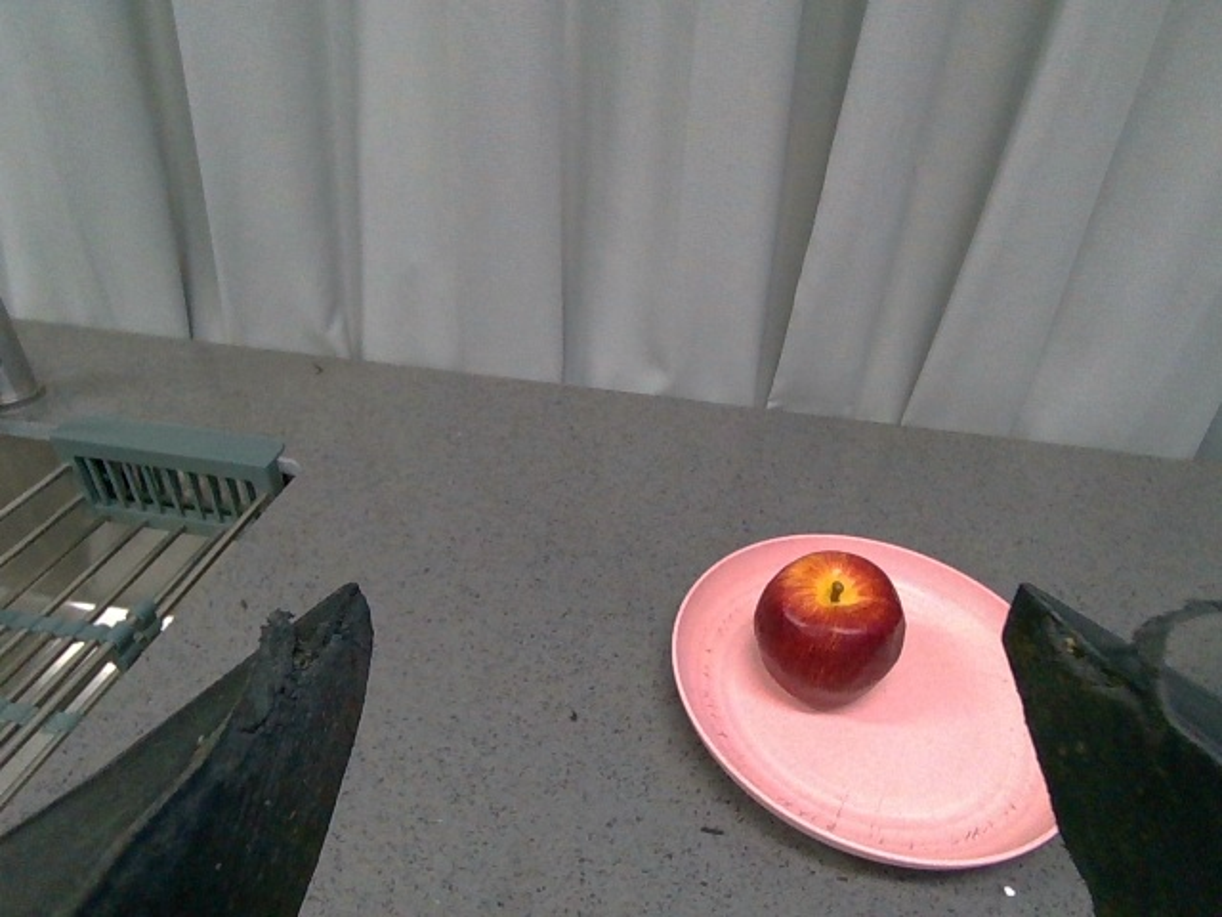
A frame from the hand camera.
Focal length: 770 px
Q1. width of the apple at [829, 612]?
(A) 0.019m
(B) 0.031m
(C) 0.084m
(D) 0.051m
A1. C

